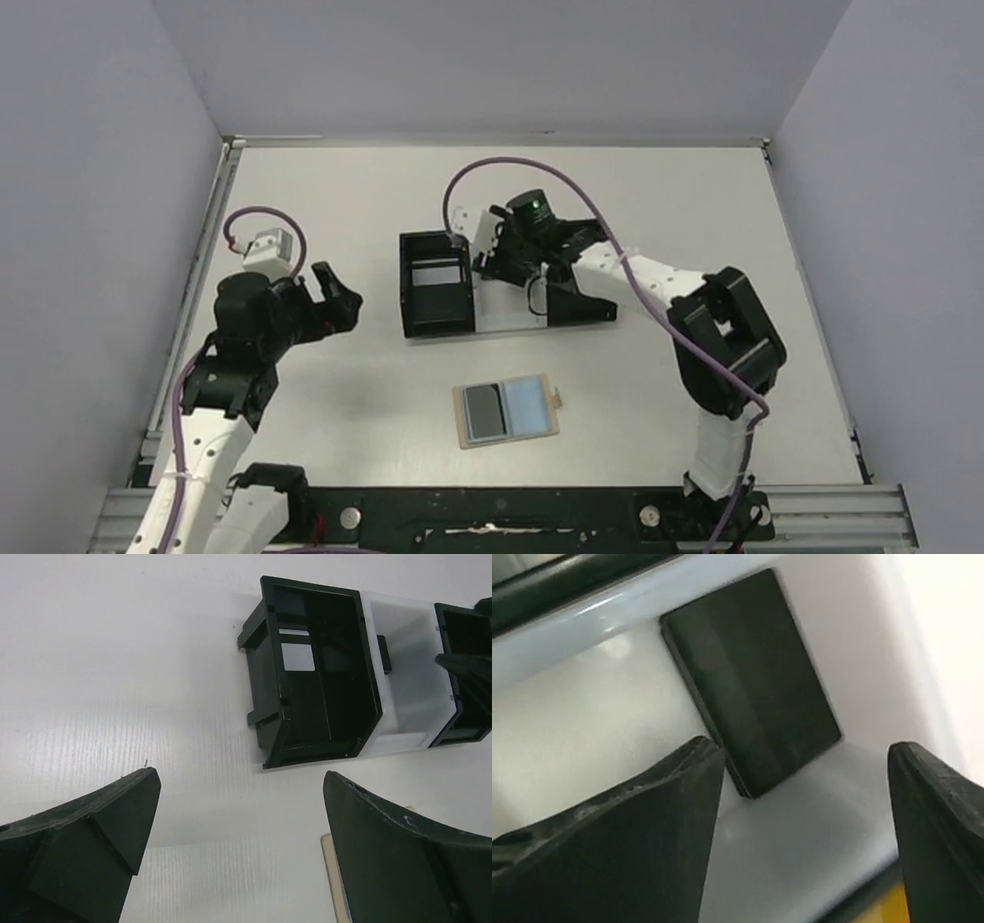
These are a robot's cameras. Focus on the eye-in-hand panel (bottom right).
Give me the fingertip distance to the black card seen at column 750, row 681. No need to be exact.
It's 3 in.

